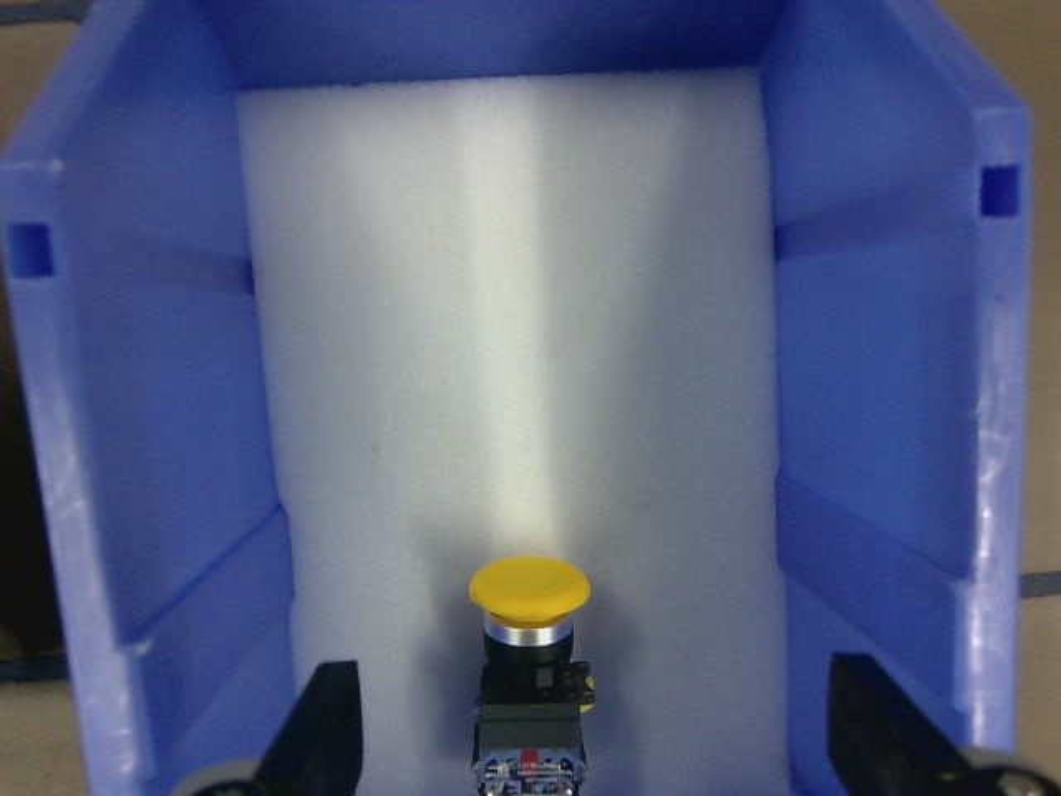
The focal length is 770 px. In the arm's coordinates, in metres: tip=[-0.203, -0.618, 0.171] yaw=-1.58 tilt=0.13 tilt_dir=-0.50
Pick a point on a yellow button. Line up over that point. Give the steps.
Yellow button: at (532, 592)
Going straight down, the gripper lands at: (555, 579)
Offset right in the picture ≈ -0.008 m
Offset up in the picture ≈ -0.003 m
Picture right, in the arm's axes = (cos(yaw), sin(yaw)) = (cos(-1.58), sin(-1.58)) = (-0.009, -1.000)
Picture up, in the arm's axes = (-sin(yaw), cos(yaw)) = (1.000, -0.009)
Move = offset right × picture right + offset up × picture up = -0.008 × (-0.009, -1.000) + (-0.003) × (1.000, -0.009) = (-0.003, 0.008) m
New position = tip + move = (-0.203, -0.618) + (-0.003, 0.008) = (-0.206, -0.610) m
Length of the move = √((-0.003)² + 0.008²) = 0.009 m
Lined up before moving (within 0.02 m)? 0.009 < 0.02, so yes
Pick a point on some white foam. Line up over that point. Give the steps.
White foam: at (514, 274)
Going straight down, the gripper lands at: (555, 579)
Offset right in the picture ≈ -0.011 m
Offset up in the picture ≈ 0.100 m
Picture right, in the arm's axes = (cos(yaw), sin(yaw)) = (cos(-1.58), sin(-1.58)) = (-0.009, -1.000)
Picture up, in the arm's axes = (-sin(yaw), cos(yaw)) = (1.000, -0.009)
Move = offset right × picture right + offset up × picture up = -0.011 × (-0.009, -1.000) + 0.100 × (1.000, -0.009) = (0.100, 0.010) m
New position = tip + move = (-0.203, -0.618) + (0.100, 0.010) = (-0.103, -0.608) m
Length of the move = √(0.100² + 0.010²) = 0.100 m
Lined up before moving (within 0.02 m)? 0.100 ≥ 0.02, so no
